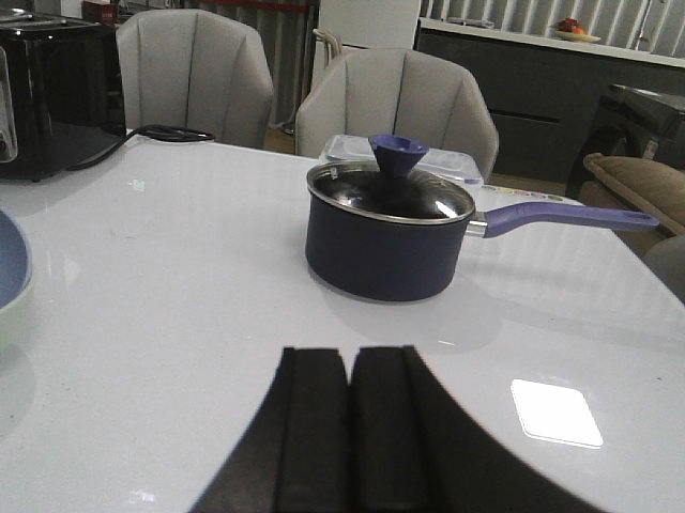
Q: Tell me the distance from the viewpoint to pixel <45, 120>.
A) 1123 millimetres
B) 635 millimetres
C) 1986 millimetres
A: B
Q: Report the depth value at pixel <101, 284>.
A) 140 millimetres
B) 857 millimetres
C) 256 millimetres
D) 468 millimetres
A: D
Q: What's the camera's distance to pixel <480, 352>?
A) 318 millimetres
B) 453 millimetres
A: B
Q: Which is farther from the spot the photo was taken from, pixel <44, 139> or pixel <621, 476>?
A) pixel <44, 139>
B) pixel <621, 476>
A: A
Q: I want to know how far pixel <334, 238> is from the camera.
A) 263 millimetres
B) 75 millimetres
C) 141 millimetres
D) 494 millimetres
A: D
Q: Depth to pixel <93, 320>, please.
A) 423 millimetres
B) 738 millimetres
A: A
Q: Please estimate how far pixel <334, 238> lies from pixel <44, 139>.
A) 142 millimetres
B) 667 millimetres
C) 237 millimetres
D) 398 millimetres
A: D
